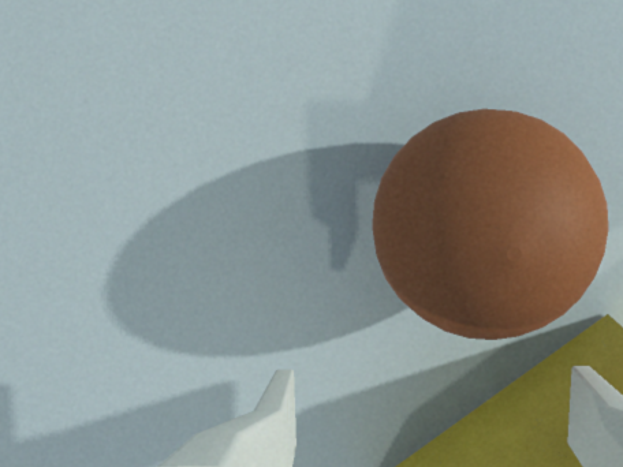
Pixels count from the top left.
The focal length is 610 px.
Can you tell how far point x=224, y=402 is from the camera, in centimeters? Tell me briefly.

From the lens, point x=224, y=402 is about 19.7cm away.

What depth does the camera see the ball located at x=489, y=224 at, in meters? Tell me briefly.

The z-distance from the camera to the ball located at x=489, y=224 is 0.122m.

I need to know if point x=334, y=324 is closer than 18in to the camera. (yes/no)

Yes

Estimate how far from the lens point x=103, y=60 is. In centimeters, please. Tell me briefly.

The camera is separated from point x=103, y=60 by 17.6cm.

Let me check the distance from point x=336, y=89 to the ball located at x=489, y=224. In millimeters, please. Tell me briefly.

A straight line from point x=336, y=89 to the ball located at x=489, y=224 would be 70mm long.

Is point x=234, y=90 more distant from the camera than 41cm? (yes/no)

No

